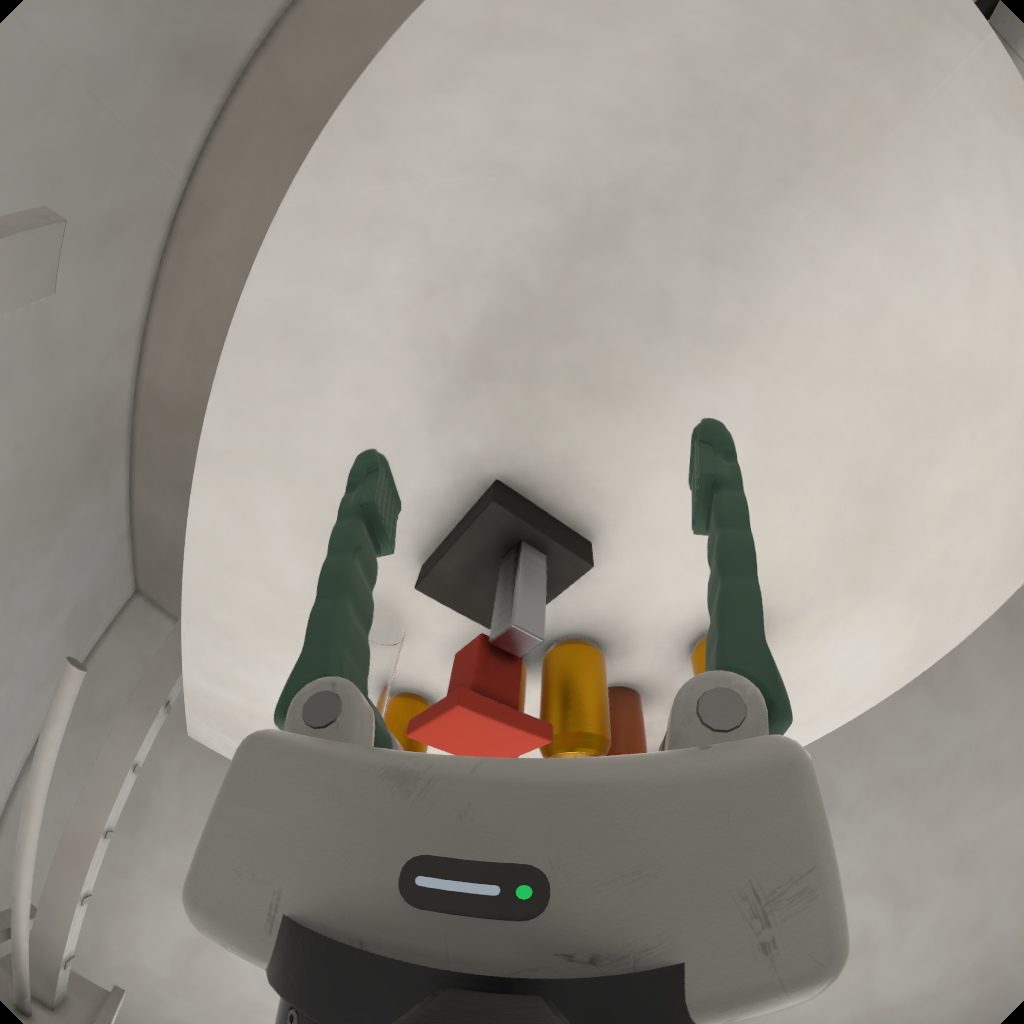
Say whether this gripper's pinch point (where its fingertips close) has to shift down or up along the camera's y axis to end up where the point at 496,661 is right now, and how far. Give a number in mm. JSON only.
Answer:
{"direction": "down", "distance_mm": 106}

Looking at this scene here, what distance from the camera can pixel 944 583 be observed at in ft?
1.053

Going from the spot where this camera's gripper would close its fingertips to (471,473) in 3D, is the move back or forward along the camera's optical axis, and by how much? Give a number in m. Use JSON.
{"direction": "forward", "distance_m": 0.118}

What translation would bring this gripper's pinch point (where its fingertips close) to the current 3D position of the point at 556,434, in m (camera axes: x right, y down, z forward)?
(0.018, -0.030, 0.096)

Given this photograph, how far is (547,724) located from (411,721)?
0.252 feet

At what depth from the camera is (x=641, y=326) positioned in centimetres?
22.5

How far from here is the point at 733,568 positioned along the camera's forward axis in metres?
0.095

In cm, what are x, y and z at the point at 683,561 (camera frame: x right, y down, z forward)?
(13.9, 4.0, 32.5)

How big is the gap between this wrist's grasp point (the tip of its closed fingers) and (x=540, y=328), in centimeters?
10.4

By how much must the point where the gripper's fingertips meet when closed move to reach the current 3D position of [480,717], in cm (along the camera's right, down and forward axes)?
(-2.6, 11.9, 1.4)

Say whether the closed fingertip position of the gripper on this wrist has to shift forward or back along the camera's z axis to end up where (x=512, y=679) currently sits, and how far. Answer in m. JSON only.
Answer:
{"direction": "forward", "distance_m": 0.059}

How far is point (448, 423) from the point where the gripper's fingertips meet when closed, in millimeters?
117

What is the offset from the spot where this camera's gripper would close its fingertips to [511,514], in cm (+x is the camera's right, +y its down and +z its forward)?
(-1.1, 2.1, 10.1)

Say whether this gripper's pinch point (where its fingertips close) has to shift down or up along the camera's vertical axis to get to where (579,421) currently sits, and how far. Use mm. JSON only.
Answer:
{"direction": "up", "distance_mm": 38}

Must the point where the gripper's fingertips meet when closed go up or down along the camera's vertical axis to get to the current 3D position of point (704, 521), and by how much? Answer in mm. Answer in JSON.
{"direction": "down", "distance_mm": 23}

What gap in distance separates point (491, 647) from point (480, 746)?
0.059 m

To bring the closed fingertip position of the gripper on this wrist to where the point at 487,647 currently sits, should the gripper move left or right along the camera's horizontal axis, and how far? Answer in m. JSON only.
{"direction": "left", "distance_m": 0.025}

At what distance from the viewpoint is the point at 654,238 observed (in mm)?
194

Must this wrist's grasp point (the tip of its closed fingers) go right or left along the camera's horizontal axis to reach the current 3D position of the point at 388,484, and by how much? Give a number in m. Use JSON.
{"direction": "left", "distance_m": 0.063}
